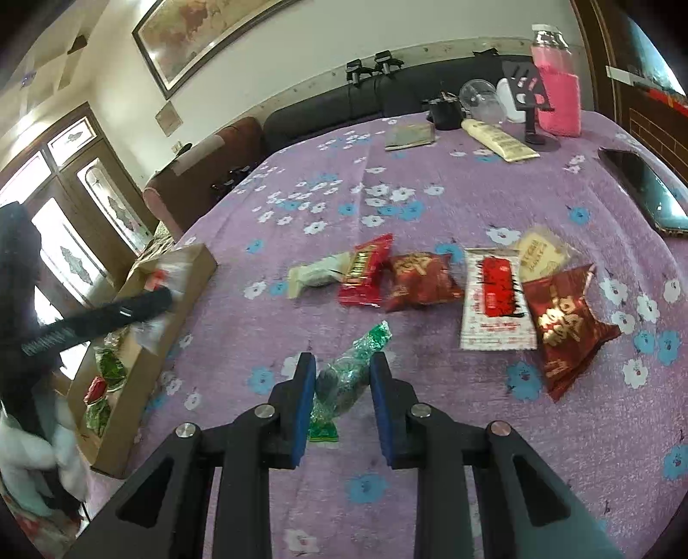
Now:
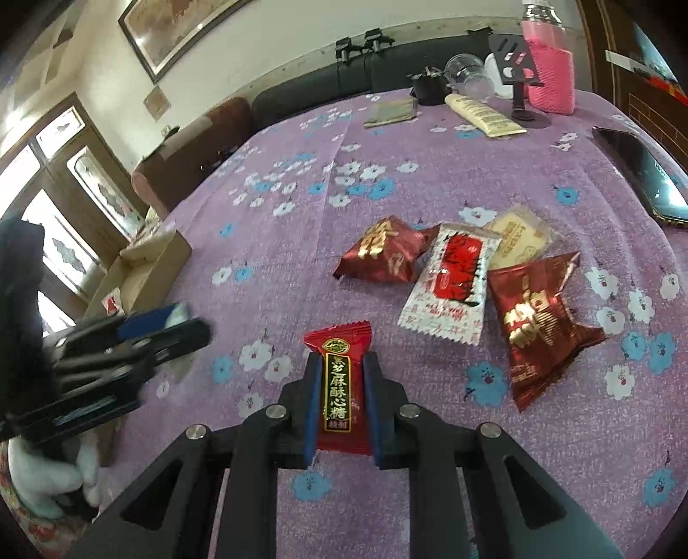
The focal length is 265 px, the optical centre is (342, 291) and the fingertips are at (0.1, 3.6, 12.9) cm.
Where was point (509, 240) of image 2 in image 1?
[533, 256]
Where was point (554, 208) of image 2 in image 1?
[569, 227]
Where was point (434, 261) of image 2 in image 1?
[475, 285]
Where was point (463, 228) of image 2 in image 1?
[490, 252]
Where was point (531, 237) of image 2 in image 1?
[552, 253]
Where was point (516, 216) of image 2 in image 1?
[538, 235]
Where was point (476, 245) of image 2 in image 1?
[506, 265]
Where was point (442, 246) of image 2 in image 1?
[477, 270]
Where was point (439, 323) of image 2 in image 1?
[497, 338]
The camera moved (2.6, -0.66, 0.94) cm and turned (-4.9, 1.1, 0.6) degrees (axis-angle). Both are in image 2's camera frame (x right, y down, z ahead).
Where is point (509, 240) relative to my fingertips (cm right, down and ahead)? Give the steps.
In image 1: (533, 256)
Lens distortion: too large to triangulate
Depth ≈ 13.1 cm
Right of the camera ≈ 9.7 cm
Down from the camera ≈ -3.0 cm
Offset = (right, down, depth) - fingertips = (9.7, -3.0, 13.1) - (0.1, 3.6, 12.9) = (9.6, -6.6, 0.2) cm
Would the fingertips close on that exact spot? no
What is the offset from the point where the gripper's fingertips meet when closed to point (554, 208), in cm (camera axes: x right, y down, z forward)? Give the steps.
In image 1: (569, 227)
Lens distortion: too large to triangulate
Depth ≈ 13.9 cm
Right of the camera ≈ 15.3 cm
Down from the camera ≈ -6.0 cm
Offset = (right, down, depth) - fingertips = (15.3, -6.0, 13.9) - (0.1, 3.6, 12.9) = (15.2, -9.6, 1.0) cm
Would the fingertips close on that exact spot? no
